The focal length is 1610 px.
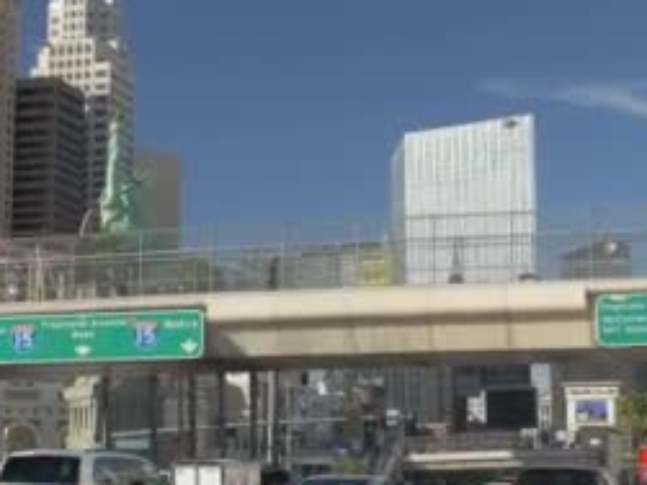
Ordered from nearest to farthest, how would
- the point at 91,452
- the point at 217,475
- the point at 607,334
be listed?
the point at 91,452, the point at 607,334, the point at 217,475

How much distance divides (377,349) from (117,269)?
8503 mm

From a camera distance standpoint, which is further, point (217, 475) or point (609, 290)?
point (217, 475)

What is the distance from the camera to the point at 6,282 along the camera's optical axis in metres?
49.6

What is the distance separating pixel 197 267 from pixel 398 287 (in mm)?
6434

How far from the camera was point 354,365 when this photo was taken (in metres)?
48.4

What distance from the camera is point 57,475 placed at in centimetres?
2438

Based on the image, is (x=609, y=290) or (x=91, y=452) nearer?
(x=91, y=452)

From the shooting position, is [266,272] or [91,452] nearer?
[91,452]

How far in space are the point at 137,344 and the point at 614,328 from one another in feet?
45.6

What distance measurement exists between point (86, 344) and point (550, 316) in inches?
541

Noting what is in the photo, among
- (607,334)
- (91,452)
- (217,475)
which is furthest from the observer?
(217,475)

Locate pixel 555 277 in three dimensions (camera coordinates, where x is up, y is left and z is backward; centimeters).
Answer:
(-96, -639, -4411)

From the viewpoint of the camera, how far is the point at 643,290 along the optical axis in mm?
43143

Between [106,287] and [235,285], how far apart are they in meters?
4.16

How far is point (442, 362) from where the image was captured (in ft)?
155

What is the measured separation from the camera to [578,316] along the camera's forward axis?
44190mm

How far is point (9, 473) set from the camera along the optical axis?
2465cm

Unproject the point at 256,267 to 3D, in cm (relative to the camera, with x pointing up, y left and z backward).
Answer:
(-71, 195, -4674)

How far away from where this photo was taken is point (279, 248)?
1824 inches

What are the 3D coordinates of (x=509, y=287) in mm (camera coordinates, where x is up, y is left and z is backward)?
(-1235, -5078, -43843)

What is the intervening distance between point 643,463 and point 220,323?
38.1 m

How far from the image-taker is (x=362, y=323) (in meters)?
45.3
